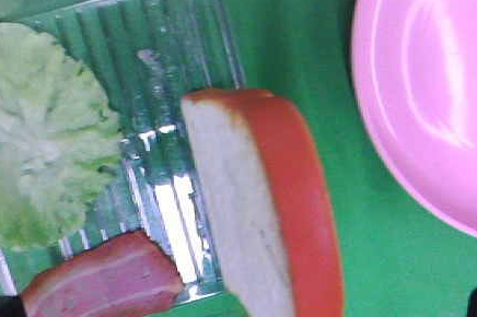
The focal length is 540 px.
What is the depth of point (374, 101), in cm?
28.1
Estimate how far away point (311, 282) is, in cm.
16.7
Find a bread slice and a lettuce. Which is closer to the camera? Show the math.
Bread slice: at (254, 151), depth ≈ 17.3 cm
Lettuce: at (19, 136), depth ≈ 27.9 cm
Comparison: 17.3 < 27.9
Answer: bread slice
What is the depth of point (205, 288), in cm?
30.8
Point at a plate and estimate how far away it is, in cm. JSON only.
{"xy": [475, 43], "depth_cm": 29.1}
